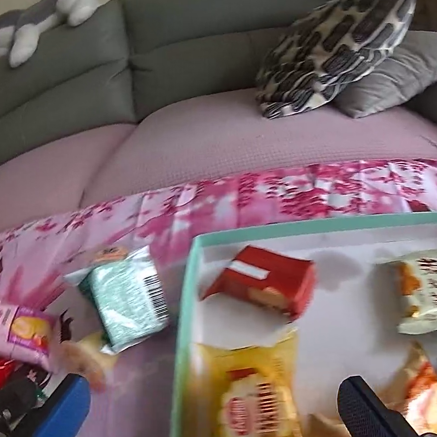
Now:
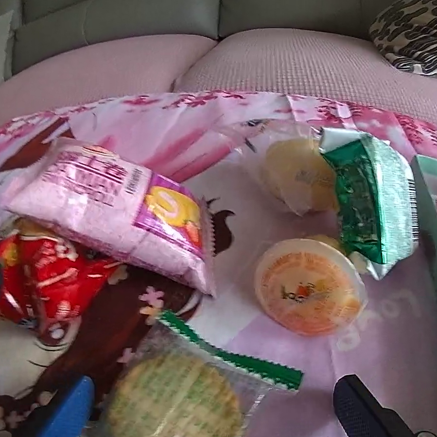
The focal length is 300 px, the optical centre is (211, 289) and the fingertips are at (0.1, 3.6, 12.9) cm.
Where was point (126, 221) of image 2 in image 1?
[4, 340]
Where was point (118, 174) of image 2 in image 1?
out of view
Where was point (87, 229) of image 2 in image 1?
out of view
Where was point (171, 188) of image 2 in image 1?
[27, 315]
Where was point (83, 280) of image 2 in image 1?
out of view
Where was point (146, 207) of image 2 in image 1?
[12, 331]
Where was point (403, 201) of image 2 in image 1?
[133, 298]
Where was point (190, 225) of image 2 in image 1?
[36, 336]
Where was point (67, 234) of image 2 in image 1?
out of view
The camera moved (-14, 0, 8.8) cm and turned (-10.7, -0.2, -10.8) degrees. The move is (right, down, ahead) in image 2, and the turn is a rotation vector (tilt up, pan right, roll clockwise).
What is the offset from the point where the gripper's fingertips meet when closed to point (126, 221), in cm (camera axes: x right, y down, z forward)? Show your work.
Same point in image 1: (4, 340)
Lens distortion: too large to triangulate
Depth: about 12.0 cm
Right of the camera: about -3.6 cm
Down from the camera: about -2.8 cm
From the fingertips = (right, down, depth) - fingertips = (-3.6, -2.8, 12.0) - (0.1, 3.6, 12.9) = (-3.7, -6.4, -0.9) cm
Between the fingers? no
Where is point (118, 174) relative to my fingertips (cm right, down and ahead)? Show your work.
Same point in image 1: out of view, so can't triangulate
Depth: about 12.1 cm
Right of the camera: about -4.1 cm
Down from the camera: about -5.1 cm
From the fingertips = (right, down, depth) - fingertips = (-4.1, -5.1, 12.1) - (0.1, 3.6, 12.9) = (-4.2, -8.7, -0.8) cm
Between the fingers? no
